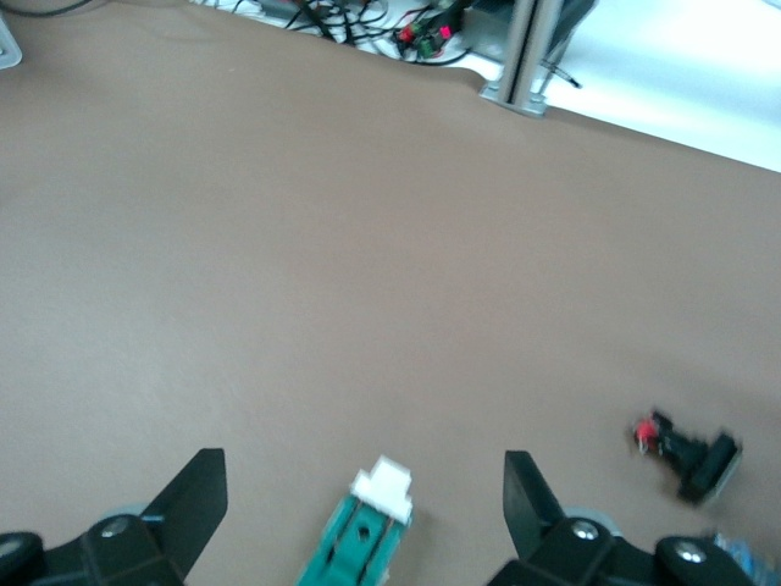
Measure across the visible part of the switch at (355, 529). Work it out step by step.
Actual span ≈ 4.3 cm
Edges: (331, 516), (395, 550)
Span in the image = √((395 − 331)² + (550 − 516)²) = 72 px
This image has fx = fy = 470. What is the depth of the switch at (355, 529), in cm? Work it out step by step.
Distance from the camera = focal length × actual span ÷ span in the image = 470 × 4.3 ÷ 72 = 28.1 cm
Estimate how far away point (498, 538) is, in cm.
32.3
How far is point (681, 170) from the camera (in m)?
0.542
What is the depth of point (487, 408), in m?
0.375
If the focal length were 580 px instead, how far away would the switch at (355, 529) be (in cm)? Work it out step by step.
Distance from the camera = focal length × actual span ÷ span in the image = 580 × 4.3 ÷ 72 = 34.6 cm
